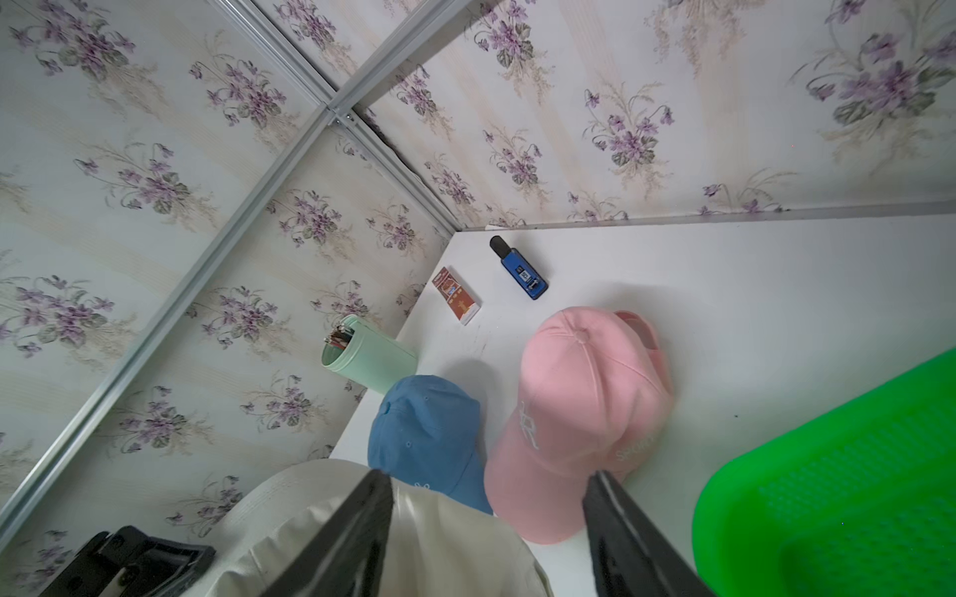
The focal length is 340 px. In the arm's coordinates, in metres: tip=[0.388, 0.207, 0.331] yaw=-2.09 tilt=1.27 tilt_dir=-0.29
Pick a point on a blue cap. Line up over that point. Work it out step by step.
Blue cap: pixel (424, 428)
Spot straight below the gripper: (714, 578)
Error right in the image ≈ -0.282 m
Error up in the image ≈ 0.160 m
Image right, in the arm's axes = (cos(yaw), sin(yaw)) = (cos(-2.09), sin(-2.09)) = (-0.496, -0.868)
Image up, in the arm's axes = (-sin(yaw), cos(yaw)) = (0.868, -0.496)
Move = error right × image right + error up × image up = -0.282 × (-0.496, -0.868) + 0.160 × (0.868, -0.496) = (0.279, 0.165) m
New position = tip + move = (0.388, 0.207) + (0.279, 0.165) = (0.667, 0.372) m
Distance to move = √(0.279² + 0.165²) = 0.324 m
Lined up to begin with (within 0.02 m)? 0.324 ≥ 0.02, so no
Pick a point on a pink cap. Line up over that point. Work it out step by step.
Pink cap: pixel (579, 414)
Spot straight below the gripper: (714, 578)
Error right in the image ≈ -0.059 m
Error up in the image ≈ 0.124 m
Image right, in the arm's axes = (cos(yaw), sin(yaw)) = (cos(-2.09), sin(-2.09)) = (-0.496, -0.868)
Image up, in the arm's axes = (-sin(yaw), cos(yaw)) = (0.868, -0.496)
Move = error right × image right + error up × image up = -0.059 × (-0.496, -0.868) + 0.124 × (0.868, -0.496) = (0.137, -0.010) m
New position = tip + move = (0.388, 0.207) + (0.137, -0.010) = (0.525, 0.197) m
Distance to move = √(0.137² + (-0.010)²) = 0.137 m
Lined up to begin with (within 0.02 m)? 0.137 ≥ 0.02, so no
